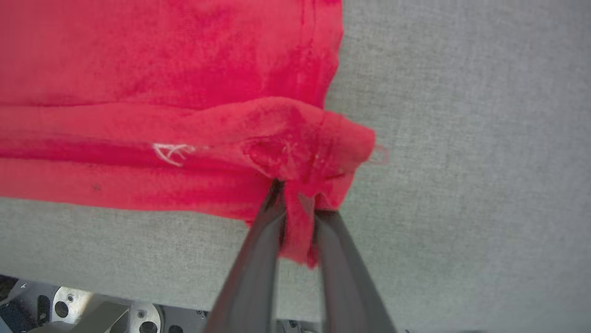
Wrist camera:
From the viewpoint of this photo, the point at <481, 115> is 117 mm away.
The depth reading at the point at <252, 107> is 93 mm.
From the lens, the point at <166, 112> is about 102 mm away.
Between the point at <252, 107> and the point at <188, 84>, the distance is 37 mm.
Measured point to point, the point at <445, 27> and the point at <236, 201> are 136 mm apart.
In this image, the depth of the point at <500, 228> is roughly 125 mm.
